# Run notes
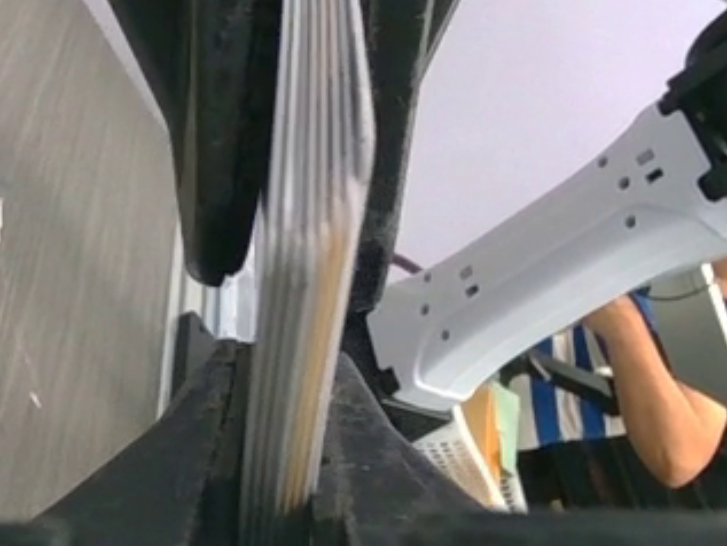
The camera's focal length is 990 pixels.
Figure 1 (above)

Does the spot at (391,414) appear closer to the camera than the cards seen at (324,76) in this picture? no
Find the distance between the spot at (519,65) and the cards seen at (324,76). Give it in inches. 29.1
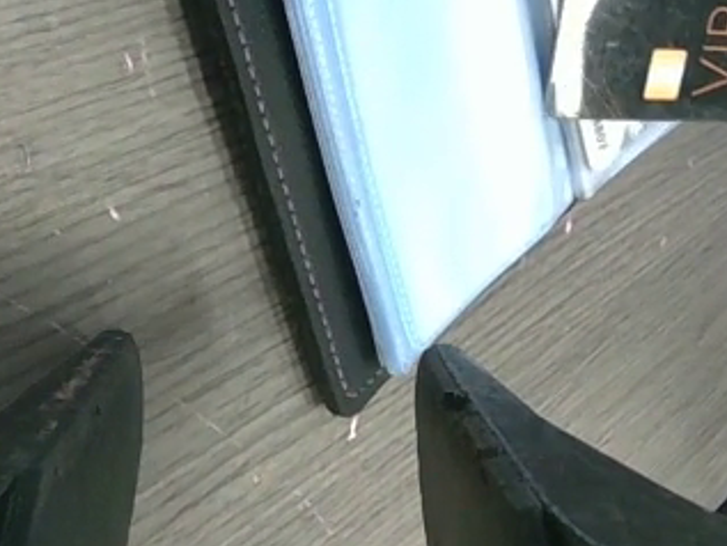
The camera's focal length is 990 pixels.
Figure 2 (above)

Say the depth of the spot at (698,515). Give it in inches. 3.3
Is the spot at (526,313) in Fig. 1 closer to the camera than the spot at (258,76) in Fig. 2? no
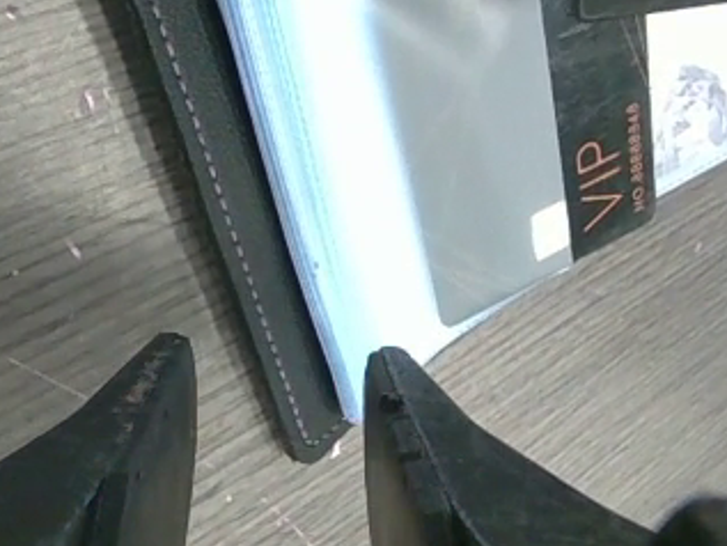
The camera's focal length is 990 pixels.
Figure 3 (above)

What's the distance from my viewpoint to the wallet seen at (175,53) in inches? 5.6
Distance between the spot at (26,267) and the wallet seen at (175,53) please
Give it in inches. 1.5
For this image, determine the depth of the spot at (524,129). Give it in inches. 7.3
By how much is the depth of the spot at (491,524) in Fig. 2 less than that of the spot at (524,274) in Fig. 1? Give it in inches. 15.4
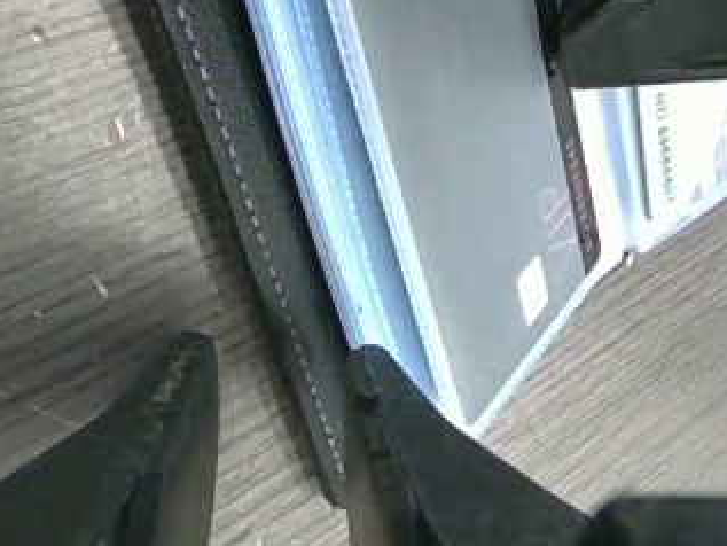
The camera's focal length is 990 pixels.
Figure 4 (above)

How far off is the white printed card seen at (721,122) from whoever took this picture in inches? 8.1
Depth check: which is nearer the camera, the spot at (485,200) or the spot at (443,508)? spot at (443,508)
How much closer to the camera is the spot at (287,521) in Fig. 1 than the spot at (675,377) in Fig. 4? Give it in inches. 6.3
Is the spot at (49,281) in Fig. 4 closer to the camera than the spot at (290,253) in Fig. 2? yes
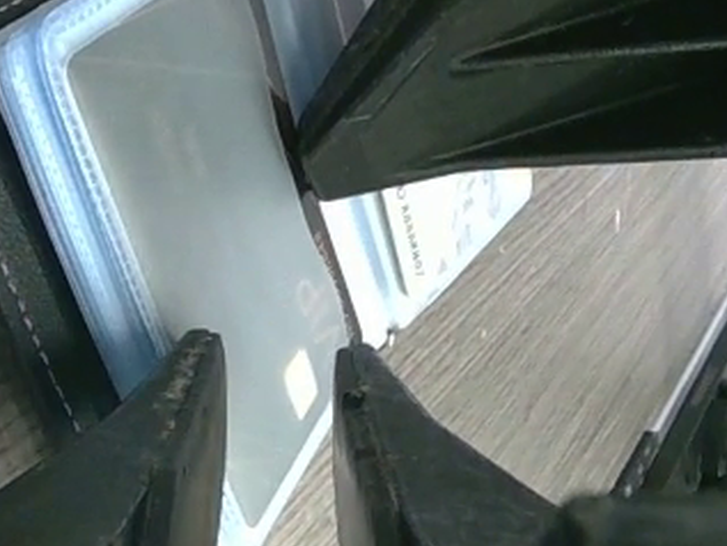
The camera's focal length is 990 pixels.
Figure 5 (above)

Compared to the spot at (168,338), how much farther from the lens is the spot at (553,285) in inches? 6.3
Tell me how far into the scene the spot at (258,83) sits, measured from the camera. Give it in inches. 6.5
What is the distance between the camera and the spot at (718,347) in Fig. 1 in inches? 48.6
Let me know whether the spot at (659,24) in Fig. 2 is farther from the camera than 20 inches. no
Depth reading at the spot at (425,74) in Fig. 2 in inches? 7.0
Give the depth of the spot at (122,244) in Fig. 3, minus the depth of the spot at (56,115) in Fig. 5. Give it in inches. 1.0
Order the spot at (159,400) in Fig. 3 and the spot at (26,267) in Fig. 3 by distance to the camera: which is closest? spot at (159,400) in Fig. 3
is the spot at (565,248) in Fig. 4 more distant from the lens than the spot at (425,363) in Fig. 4 yes
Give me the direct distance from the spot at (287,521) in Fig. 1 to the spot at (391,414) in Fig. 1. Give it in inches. 17.7
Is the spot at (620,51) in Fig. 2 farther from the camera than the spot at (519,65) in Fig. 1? no
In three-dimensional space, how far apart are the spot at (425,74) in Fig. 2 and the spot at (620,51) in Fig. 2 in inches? 2.3
